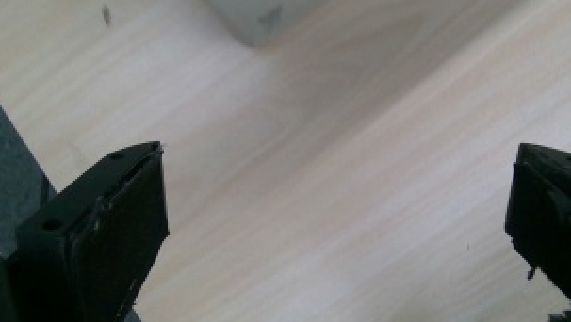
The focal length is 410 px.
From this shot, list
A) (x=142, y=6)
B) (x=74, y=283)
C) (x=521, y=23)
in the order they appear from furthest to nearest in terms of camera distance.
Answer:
(x=142, y=6)
(x=521, y=23)
(x=74, y=283)

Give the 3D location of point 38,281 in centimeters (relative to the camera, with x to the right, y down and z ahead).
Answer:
(-3.8, 1.9, 6.5)

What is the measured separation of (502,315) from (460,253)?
5.2cm

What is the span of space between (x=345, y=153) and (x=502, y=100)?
116 millimetres

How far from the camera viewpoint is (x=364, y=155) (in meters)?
0.295

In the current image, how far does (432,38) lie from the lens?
0.285 meters

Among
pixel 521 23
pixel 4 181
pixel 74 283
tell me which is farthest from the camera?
pixel 4 181

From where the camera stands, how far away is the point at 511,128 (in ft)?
0.924

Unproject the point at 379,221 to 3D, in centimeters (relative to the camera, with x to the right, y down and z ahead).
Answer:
(6.8, 4.3, 29.6)

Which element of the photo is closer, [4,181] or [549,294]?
[549,294]

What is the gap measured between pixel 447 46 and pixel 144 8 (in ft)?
0.746

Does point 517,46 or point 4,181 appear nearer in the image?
point 517,46

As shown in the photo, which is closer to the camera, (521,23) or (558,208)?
(558,208)

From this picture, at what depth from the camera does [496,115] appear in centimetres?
28.2

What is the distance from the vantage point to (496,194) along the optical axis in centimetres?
28.5

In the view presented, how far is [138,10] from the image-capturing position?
1.017 feet

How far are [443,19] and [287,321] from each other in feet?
0.809

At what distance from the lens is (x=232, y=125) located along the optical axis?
30.5 cm

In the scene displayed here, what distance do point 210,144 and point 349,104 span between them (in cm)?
10.7

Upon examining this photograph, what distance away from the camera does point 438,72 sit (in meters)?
0.286

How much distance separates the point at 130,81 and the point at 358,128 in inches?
6.93

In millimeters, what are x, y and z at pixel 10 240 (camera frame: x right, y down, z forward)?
(-665, 191, 1017)

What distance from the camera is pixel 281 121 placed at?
301mm
